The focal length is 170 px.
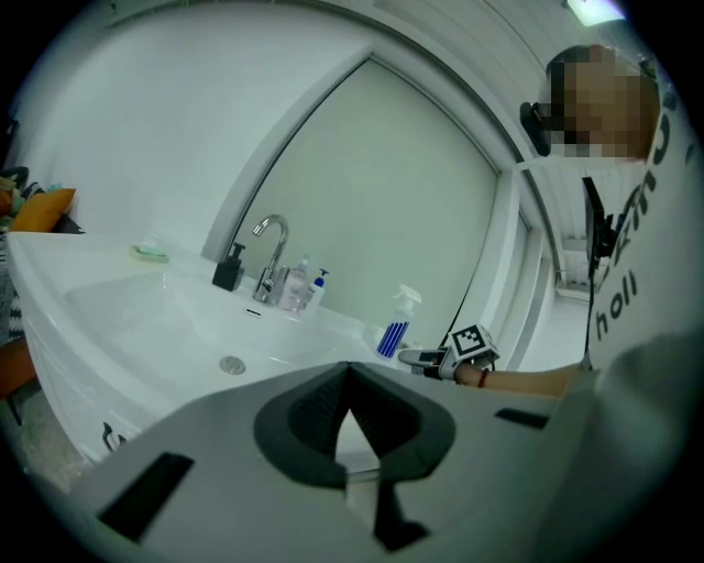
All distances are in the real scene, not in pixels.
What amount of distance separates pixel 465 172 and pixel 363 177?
36.74 inches

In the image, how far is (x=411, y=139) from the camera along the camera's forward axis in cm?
82.5

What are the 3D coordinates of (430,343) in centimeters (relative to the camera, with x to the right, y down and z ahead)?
(62.7, 48.4, 115.8)

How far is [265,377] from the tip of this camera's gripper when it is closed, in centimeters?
39.0

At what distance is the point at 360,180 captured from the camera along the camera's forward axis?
30.42 inches

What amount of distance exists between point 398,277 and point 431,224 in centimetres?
41.1

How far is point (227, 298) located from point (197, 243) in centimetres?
25.6

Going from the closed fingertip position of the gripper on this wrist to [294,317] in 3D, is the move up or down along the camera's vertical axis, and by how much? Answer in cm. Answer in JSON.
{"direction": "down", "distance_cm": 6.0}

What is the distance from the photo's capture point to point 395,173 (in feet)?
2.709

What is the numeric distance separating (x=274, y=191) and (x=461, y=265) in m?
1.300

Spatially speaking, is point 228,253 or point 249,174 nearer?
point 249,174

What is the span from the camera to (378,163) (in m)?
0.787

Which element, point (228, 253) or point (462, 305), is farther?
point (462, 305)

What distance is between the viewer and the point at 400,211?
87.3 cm

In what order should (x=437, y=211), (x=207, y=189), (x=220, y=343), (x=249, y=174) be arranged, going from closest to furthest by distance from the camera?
(x=220, y=343) < (x=207, y=189) < (x=249, y=174) < (x=437, y=211)

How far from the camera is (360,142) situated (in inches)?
29.04

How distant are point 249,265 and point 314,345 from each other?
0.467 metres

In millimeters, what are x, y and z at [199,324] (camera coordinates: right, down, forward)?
(-419, 124, 366)

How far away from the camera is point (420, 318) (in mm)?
1061

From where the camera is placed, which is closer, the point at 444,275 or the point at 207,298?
the point at 207,298

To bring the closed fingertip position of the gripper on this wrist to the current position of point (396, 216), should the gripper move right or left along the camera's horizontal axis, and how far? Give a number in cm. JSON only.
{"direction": "right", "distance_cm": 25.6}

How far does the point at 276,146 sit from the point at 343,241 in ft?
1.825

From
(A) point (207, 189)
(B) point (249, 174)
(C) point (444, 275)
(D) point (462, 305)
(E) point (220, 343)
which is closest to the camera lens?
(E) point (220, 343)

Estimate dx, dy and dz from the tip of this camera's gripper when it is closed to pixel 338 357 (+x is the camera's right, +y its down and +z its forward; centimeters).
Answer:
(-4.1, 18.3, 37.1)

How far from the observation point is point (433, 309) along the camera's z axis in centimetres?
109.1

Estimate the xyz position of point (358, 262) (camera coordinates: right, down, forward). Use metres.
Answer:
(0.046, -0.095, 0.839)

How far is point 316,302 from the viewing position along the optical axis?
0.511m
